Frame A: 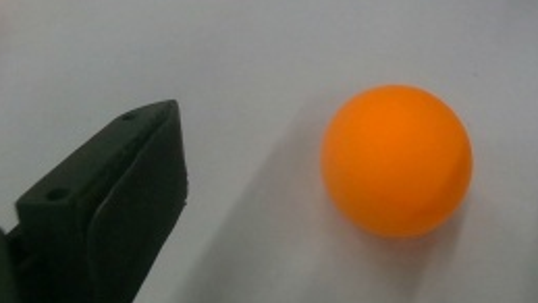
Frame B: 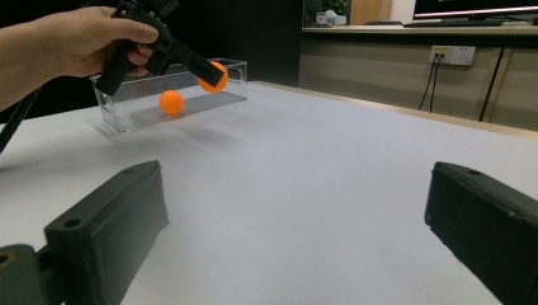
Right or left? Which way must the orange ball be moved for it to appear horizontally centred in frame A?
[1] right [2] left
2
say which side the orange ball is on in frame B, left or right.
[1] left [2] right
1
